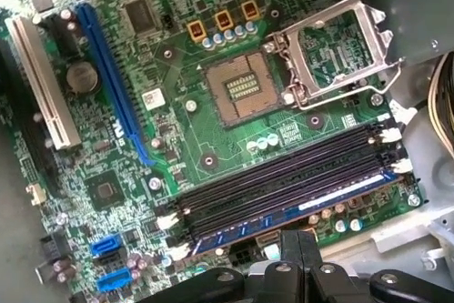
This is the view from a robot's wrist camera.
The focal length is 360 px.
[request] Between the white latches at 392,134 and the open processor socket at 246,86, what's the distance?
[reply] 9.7 centimetres.
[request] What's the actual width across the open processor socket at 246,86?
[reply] 3.9 centimetres.
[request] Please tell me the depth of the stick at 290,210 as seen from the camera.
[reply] 21.9 centimetres.
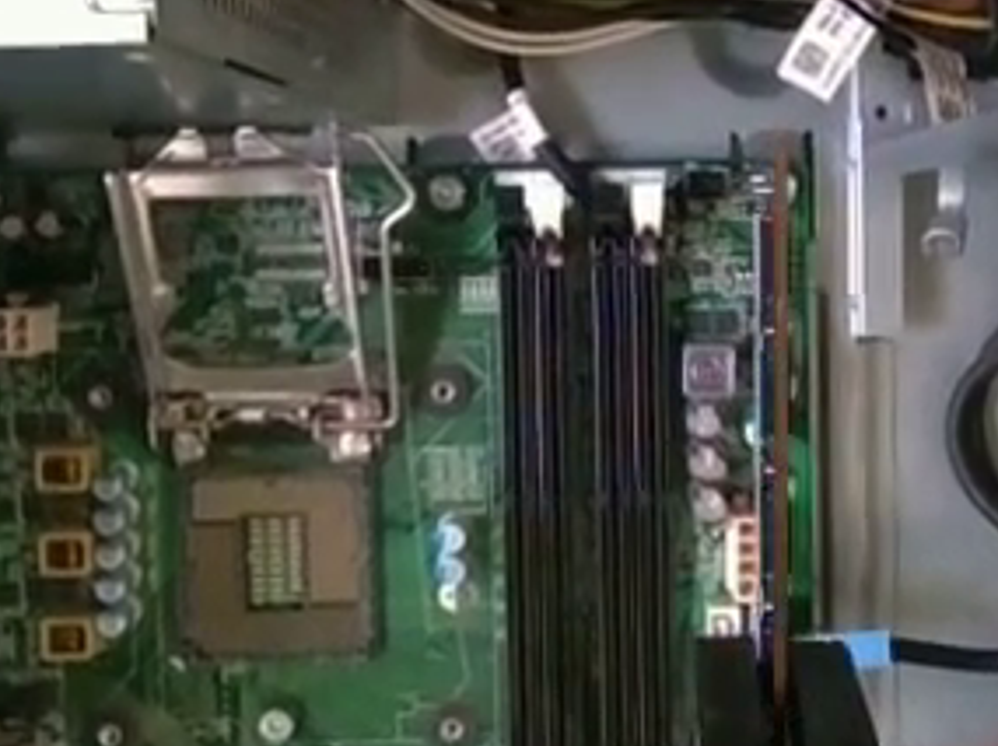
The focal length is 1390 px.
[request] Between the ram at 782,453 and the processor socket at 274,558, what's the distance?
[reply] 11.3 centimetres.
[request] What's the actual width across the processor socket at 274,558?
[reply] 4.0 centimetres.
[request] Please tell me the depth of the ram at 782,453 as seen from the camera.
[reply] 29.7 centimetres.
